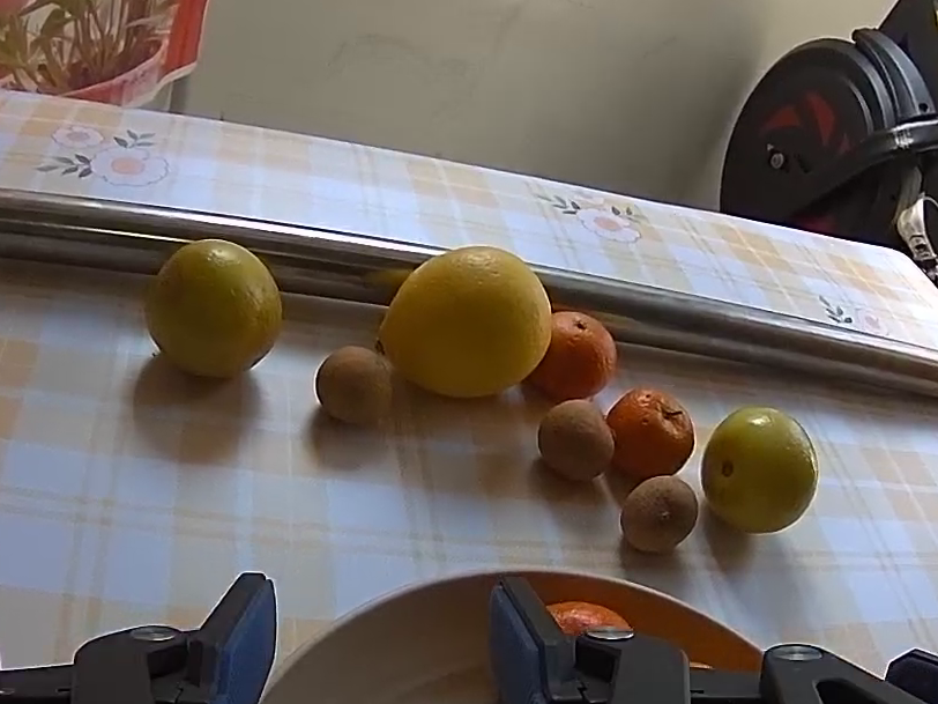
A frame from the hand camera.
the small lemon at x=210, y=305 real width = 4.7 cm.
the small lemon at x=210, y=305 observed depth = 28.4 cm.
